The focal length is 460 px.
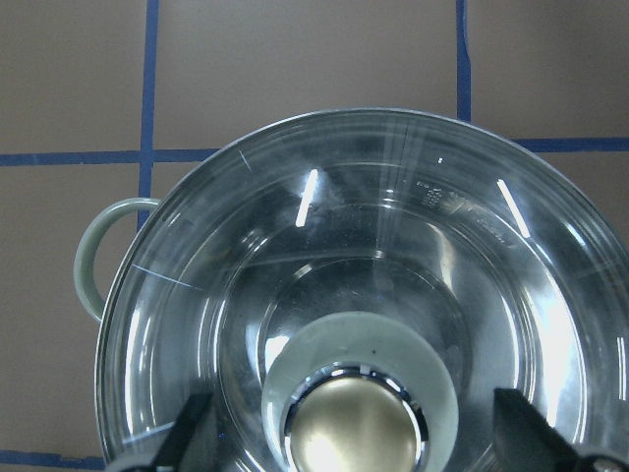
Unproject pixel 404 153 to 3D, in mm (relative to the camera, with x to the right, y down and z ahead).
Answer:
(42, -39, 217)

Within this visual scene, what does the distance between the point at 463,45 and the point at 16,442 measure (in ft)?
1.513

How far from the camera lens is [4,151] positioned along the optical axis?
38.0 cm

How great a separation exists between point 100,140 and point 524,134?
32.6cm

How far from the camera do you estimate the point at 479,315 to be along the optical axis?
26.6cm

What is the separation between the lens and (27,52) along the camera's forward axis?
0.385m

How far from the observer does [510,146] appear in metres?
0.194

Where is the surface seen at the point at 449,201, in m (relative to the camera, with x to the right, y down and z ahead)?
(0.068, -0.018, 0.235)

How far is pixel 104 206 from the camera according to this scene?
1.196ft

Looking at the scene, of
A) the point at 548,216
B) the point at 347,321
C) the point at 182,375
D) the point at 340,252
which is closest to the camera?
the point at 347,321

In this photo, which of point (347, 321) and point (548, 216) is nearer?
point (347, 321)

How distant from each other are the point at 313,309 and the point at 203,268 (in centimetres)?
8.0

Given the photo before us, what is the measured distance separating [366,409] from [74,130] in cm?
34.8

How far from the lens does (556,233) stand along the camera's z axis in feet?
0.653

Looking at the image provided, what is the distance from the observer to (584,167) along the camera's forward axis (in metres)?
0.321

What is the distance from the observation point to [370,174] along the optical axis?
23.5 centimetres

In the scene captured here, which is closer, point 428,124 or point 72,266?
point 428,124

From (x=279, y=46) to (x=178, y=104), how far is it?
92 millimetres

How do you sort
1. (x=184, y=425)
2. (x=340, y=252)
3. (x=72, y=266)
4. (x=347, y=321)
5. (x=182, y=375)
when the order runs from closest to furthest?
(x=184, y=425), (x=347, y=321), (x=182, y=375), (x=340, y=252), (x=72, y=266)

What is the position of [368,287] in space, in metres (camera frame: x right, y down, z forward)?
(0.033, 0.033, 0.291)

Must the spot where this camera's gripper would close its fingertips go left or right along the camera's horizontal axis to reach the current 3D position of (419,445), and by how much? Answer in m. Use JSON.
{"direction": "right", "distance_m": 0.019}

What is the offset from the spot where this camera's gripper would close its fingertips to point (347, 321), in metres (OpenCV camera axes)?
(-0.001, -0.027, 0.006)

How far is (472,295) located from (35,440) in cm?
34.7

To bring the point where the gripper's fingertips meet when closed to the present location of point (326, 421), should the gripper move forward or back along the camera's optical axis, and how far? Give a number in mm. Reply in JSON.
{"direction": "back", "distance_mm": 25}

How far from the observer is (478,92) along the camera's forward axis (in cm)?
33.4

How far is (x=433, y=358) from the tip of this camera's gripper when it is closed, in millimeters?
33

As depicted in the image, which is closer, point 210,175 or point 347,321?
point 347,321
